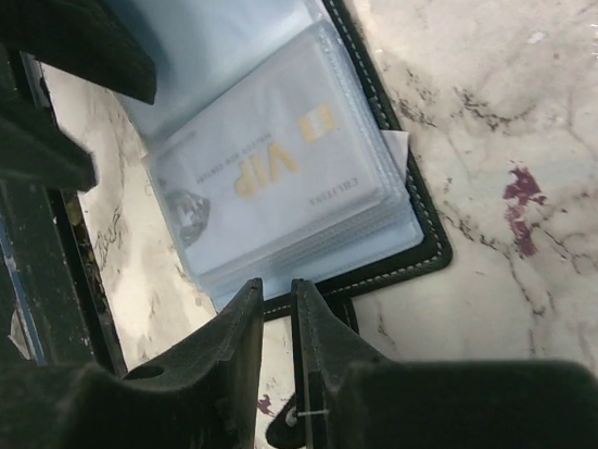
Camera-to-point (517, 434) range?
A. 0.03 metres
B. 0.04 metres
A
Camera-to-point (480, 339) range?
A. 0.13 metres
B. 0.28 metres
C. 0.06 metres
A
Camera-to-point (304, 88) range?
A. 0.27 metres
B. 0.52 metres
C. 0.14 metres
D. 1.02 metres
C
